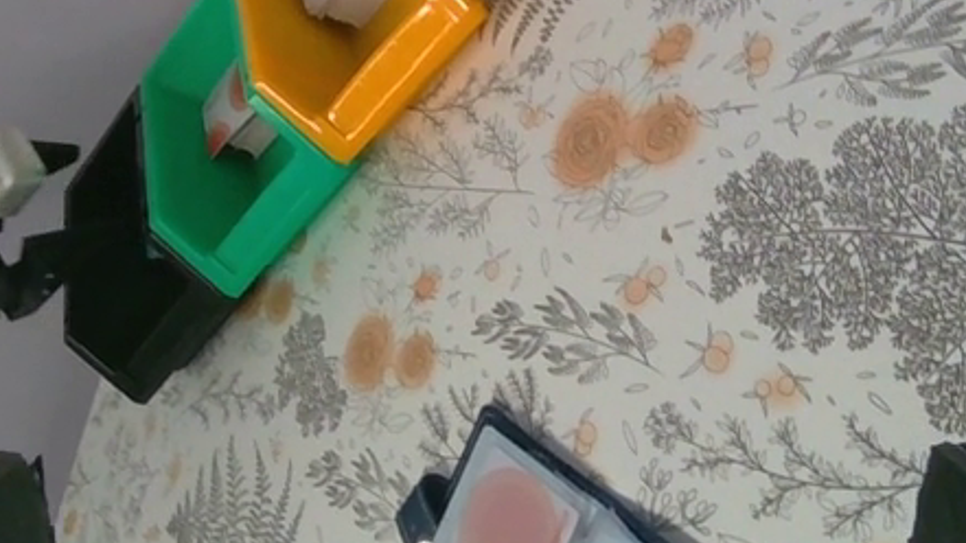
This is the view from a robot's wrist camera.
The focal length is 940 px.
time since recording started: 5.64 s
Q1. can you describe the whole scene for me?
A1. a row of open plastic bins in black, green and orange sits at the upper left on a pale cloth printed with grey leaves and orange flowers. the green and orange bins each have something whitish inside, while the black one looks empty. at the bottom there's a dark-edged container with a pinkish round patch showing, and dark gripper parts poke in at the edges.

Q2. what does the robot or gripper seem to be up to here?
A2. it looks like small items are being sorted into or out of the coloured bins.

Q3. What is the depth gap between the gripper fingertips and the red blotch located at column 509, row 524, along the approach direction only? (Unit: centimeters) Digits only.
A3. 20.6

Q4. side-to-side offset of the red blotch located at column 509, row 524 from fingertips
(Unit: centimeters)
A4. right 0.8

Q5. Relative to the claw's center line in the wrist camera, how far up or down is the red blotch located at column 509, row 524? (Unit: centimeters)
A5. down 22.0

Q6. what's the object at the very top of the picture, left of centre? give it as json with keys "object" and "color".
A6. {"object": "open plastic bin", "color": "orange"}

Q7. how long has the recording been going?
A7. it's been going for 5.64 s.

